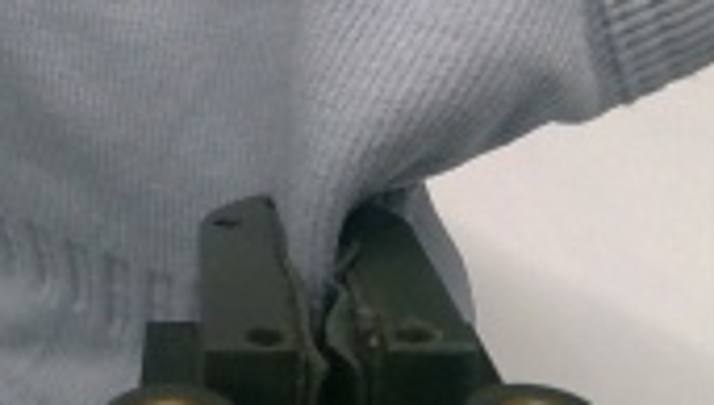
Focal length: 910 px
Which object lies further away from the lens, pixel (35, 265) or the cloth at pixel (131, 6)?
Of pixel (35, 265) and the cloth at pixel (131, 6), the one sitting further away is pixel (35, 265).
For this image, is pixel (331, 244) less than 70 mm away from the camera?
no
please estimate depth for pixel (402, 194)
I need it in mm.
Pixel (402, 194) appears at a camera distance of 110 mm.
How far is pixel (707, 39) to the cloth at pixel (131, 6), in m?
A string stretched from pixel (707, 39) to the cloth at pixel (131, 6) would measure 0.067 m.
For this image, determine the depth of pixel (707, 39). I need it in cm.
Relative to the camera, pixel (707, 39) sits at a depth of 9.4 cm.
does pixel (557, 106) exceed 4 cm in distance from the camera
yes
